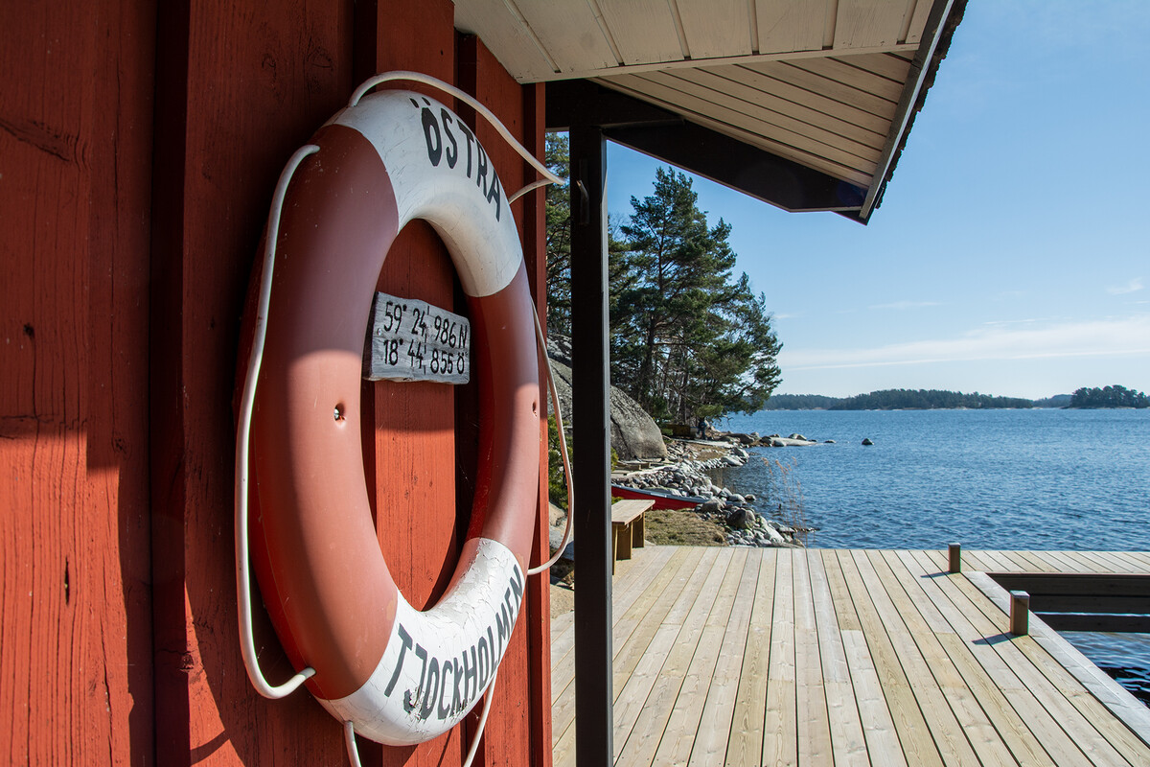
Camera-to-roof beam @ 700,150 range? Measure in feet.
11.7 feet
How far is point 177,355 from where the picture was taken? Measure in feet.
7.0 feet
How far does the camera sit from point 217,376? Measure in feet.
7.1 feet
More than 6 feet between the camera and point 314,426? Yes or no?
Yes
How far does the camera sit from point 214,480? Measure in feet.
7.1 feet
